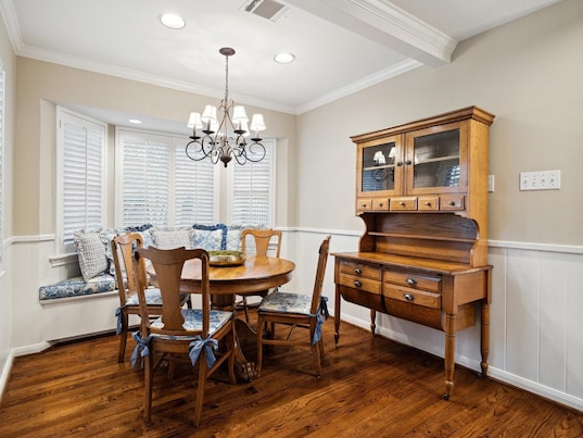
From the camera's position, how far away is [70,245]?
3.22 metres

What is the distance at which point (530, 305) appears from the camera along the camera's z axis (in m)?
2.35

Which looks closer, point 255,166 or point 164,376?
point 164,376

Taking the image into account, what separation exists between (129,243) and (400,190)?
7.57 feet

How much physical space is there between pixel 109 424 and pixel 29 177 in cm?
213

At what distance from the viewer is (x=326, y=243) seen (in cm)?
241

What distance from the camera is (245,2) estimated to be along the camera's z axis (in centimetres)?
218

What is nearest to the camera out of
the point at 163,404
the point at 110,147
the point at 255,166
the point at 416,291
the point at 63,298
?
the point at 163,404

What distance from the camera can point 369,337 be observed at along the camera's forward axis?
329 centimetres

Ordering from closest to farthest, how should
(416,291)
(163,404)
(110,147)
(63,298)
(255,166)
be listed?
(163,404) < (416,291) < (63,298) < (110,147) < (255,166)

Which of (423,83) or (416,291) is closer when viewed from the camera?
(416,291)

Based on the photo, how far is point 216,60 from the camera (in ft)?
9.85

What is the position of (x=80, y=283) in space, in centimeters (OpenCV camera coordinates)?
(-197, 60, 301)

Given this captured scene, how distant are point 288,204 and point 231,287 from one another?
2312mm

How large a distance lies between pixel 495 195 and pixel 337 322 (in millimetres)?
1631

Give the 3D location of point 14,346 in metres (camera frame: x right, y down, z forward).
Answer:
(-2.30, 1.06, 2.67)

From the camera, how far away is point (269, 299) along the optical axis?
2718mm

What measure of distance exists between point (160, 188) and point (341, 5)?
3.05 meters

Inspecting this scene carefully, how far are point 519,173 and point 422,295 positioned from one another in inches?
41.9

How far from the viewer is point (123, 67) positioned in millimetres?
3148

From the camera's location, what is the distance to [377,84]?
11.0 ft

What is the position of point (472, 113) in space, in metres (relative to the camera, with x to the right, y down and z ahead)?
(1.22, -0.71, 2.32)

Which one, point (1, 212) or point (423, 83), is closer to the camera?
point (1, 212)
